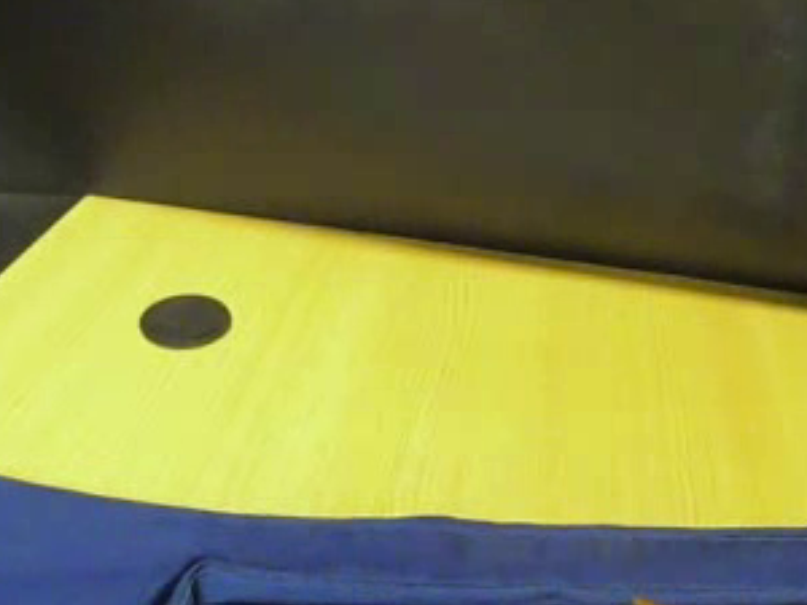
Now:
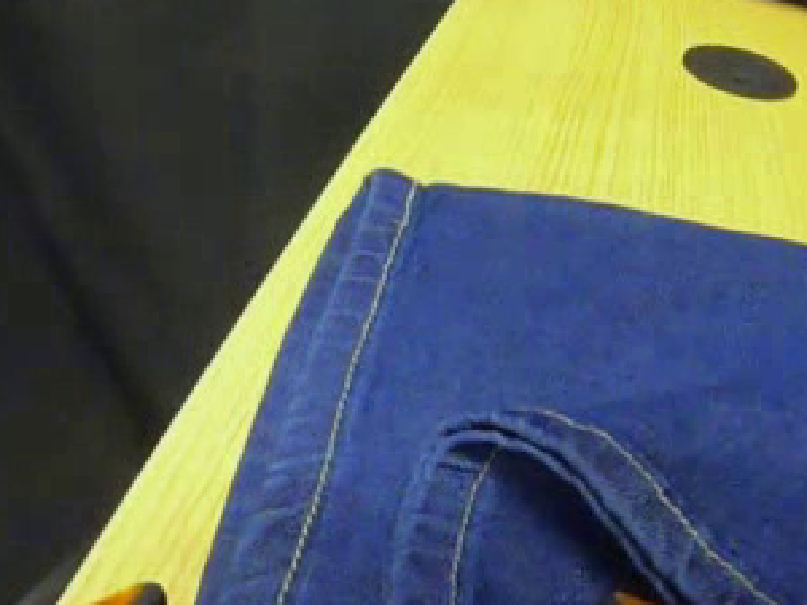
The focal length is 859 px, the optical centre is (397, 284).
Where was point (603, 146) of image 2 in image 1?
[18, 408]
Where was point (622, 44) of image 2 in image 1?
[105, 302]
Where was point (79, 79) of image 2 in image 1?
out of view
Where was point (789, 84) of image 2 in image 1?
[223, 328]
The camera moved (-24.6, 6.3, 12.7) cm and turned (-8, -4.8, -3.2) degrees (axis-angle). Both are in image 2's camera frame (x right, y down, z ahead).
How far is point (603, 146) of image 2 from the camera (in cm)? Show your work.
In image 1: (18, 408)
Lens distortion: too large to triangulate
Estimated depth: about 31.9 cm
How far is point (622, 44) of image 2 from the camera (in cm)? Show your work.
In image 1: (105, 302)
Lens distortion: too large to triangulate
Estimated depth: about 39.1 cm
